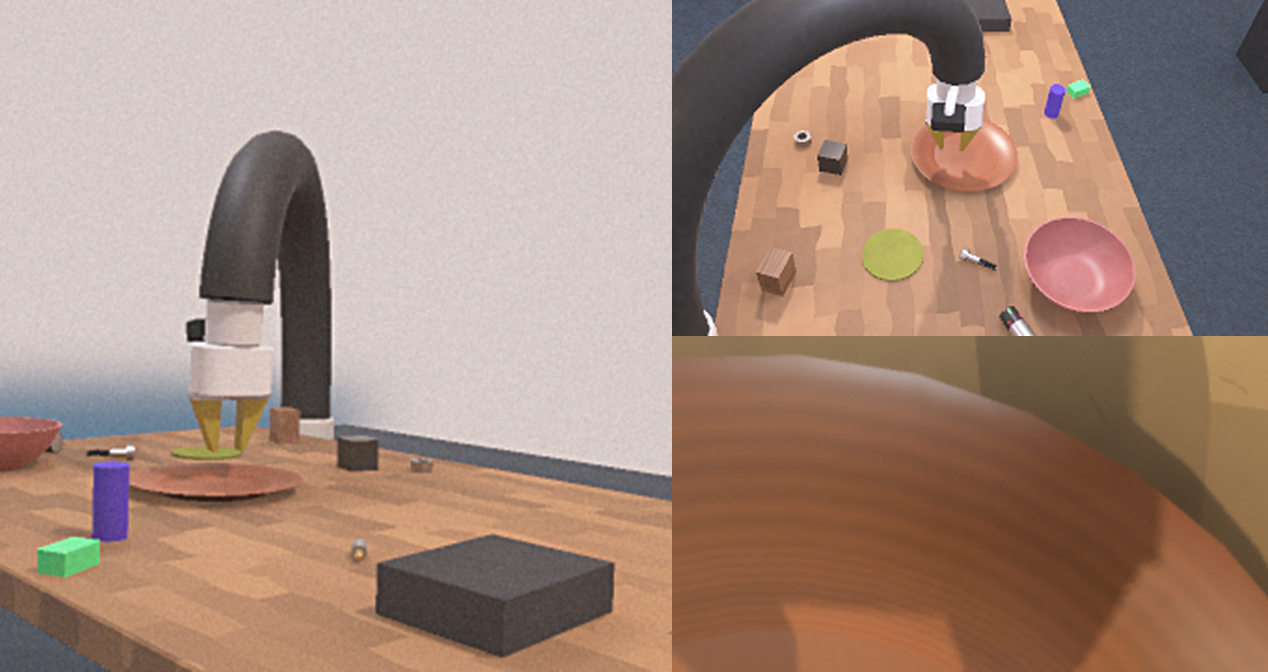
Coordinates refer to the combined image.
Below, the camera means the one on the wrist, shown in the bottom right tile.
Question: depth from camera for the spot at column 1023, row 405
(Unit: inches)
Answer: 5.8 inches

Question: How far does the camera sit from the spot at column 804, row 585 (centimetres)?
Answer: 14.4 centimetres

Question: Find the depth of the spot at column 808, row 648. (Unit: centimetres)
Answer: 14.8 centimetres

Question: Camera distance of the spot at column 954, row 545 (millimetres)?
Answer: 139 millimetres

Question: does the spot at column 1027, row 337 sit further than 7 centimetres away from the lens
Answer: Yes

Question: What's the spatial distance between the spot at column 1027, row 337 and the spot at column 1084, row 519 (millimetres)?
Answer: 30 millimetres

